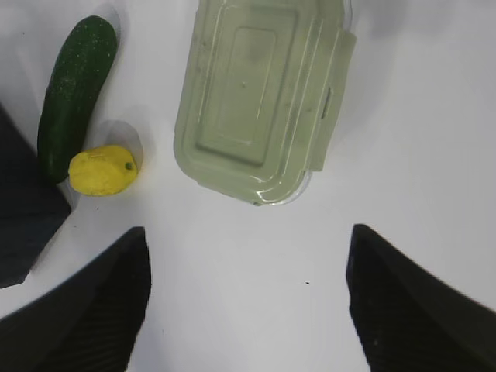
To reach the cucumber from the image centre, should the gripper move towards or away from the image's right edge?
away from
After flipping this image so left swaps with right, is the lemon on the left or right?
right
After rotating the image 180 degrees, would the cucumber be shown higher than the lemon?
no
